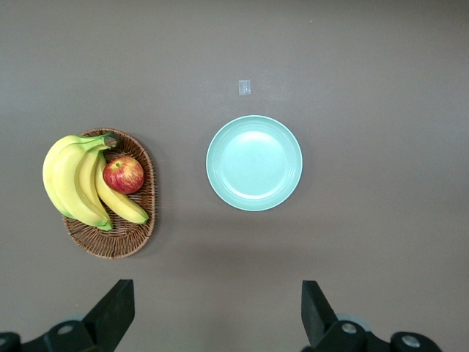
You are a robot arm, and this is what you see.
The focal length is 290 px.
> Which is shorter in length in real life, the mint-green plate seen at x=254, y=161 or the red-yellow apple?
The red-yellow apple.
> Which way must the brown wicker basket seen at x=119, y=242 move to reach the mint-green plate seen at x=254, y=161, left or right?
Right.
> In the image, is the brown wicker basket seen at x=119, y=242 down or up with respect to the red-yellow apple?
Down.
> To be placed on the mint-green plate seen at x=254, y=161, does the brown wicker basket seen at x=119, y=242 have to go down or up in the frame?
Up.
> The mint-green plate seen at x=254, y=161 doesn't move. Which way, right or left, does the red-yellow apple need to travel in the image to reach it?
Right.
